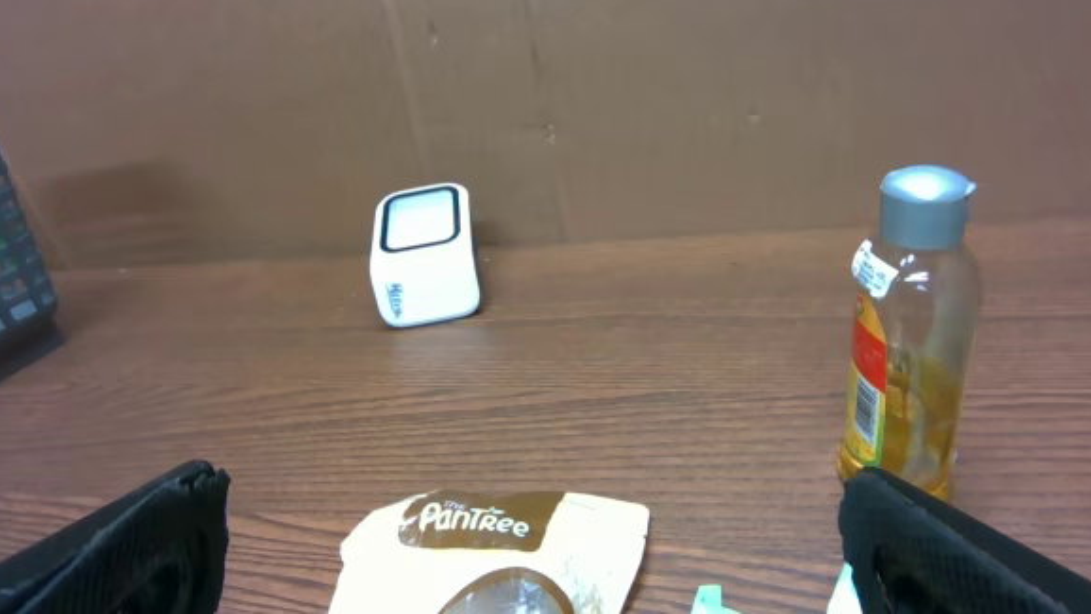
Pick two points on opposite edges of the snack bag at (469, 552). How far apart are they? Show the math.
True size ≈ 14.4 cm
Endpoints: (342, 552), (642, 552)
Size in pixels = 642 - 342 = 300 px
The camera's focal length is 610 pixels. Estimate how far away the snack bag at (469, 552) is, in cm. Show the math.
Distance = focal length · true size / size in pixels = 610 · 14.4 / 300 = 29.3 cm
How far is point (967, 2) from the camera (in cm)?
48.3
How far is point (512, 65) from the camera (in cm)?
58.7
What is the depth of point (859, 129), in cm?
54.1
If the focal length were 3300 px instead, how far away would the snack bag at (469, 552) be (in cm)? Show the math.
Distance = focal length · true size / size in pixels = 3300 · 14.4 / 300 = 158.4 cm
